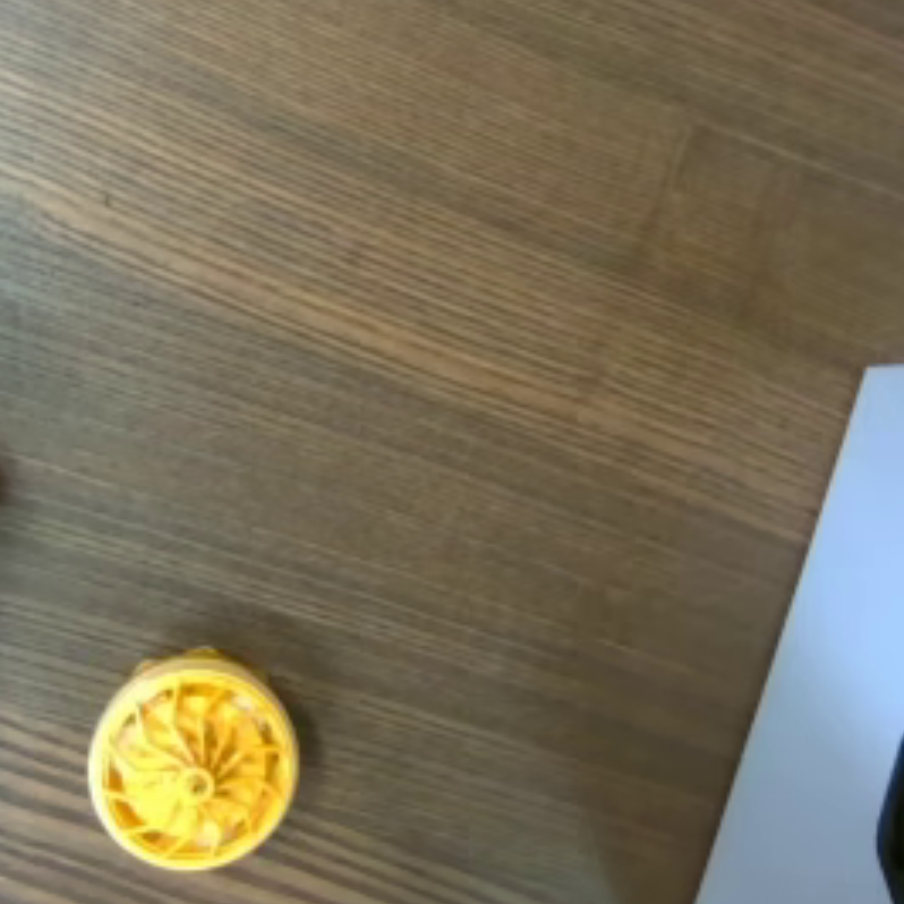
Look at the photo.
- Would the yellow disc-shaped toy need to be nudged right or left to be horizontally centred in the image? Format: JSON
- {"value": "right"}
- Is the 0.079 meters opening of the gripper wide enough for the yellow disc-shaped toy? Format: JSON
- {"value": true}
